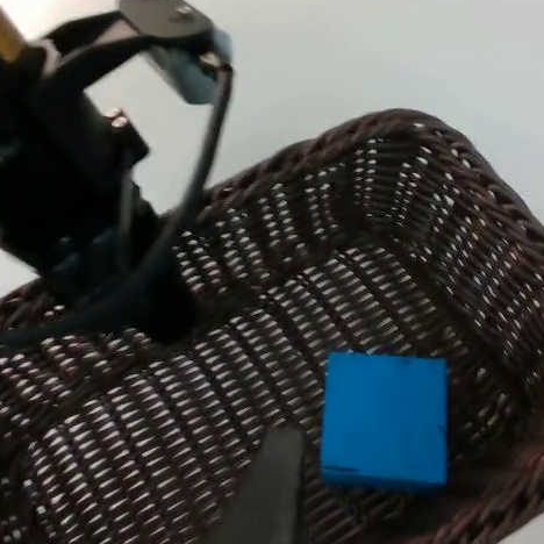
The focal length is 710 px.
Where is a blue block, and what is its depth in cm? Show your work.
Pixel: (385, 401)
Edges: (323, 418), (446, 427)
Apparent size = √((446 − 323)² + (427 − 418)²) = 123 px
Physical size ≈ 5.3 cm
Distance from the camera = focal length × physical size / apparent size = 710 × 5.3 / 123 = 30.6 cm
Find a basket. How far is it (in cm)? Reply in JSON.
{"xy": [374, 238], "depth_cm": 44.1}
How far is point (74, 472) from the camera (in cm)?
40.0
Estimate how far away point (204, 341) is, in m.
0.42
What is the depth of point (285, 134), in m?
0.55
